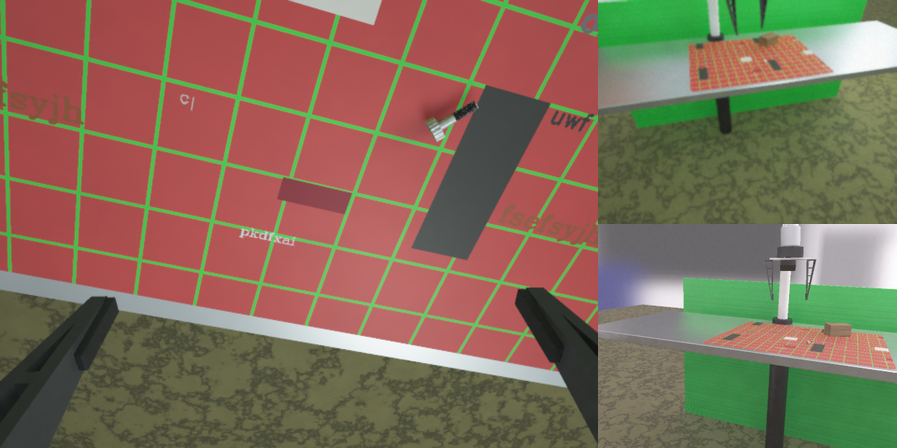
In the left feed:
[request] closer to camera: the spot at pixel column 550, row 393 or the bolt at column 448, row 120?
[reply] the bolt at column 448, row 120
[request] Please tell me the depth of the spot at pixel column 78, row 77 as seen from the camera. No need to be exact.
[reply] 23 cm
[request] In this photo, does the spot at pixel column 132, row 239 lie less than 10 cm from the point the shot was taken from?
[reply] nope
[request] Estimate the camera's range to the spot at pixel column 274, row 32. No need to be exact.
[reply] 22 cm
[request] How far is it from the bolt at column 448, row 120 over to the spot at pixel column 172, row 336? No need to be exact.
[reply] 108 cm
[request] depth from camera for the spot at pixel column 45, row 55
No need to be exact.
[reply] 22 cm
